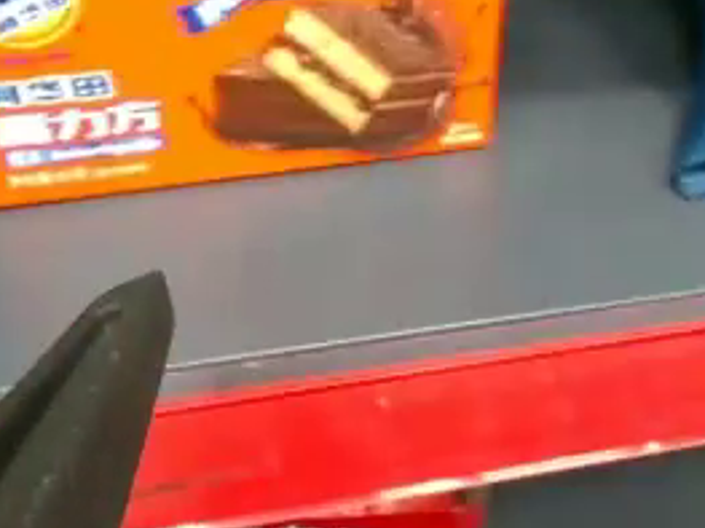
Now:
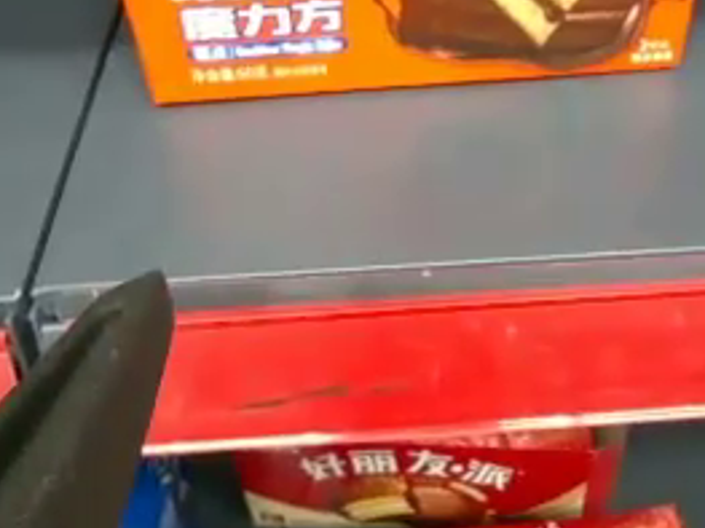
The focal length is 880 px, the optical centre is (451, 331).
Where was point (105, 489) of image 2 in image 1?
on the gripper
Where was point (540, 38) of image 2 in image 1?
[354, 127]
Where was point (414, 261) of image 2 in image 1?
[242, 351]
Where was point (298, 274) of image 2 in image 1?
hidden
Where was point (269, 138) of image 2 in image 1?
[92, 238]
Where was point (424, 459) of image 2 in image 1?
out of view
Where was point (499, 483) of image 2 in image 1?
out of view
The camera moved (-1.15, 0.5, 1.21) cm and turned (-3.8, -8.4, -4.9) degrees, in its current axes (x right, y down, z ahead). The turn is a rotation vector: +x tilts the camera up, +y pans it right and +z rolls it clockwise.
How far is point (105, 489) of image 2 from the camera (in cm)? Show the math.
Match in image 1: it moves with the camera, so can't triangulate
Depth ≈ 9.9 cm
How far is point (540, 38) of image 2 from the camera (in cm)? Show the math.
Match in image 1: (354, 127)
Lens distortion: small
Without the rotation = (354, 127) rotated by (3.8, 8.4, 4.9) degrees = (503, 63)
Disparity in x = 503 − 540 = -37 px
Pixels from centre = 503 − 451 = 52 px
Depth = (focal length × move right − pixels from centre × move ahead) ÷ disparity = (880 × (-1.15) − 52 × 1.21) ÷ (-37) = (-1012 − 62.92) ÷ (-37) = -1074.92 ÷ (-37) = 29.1 cm
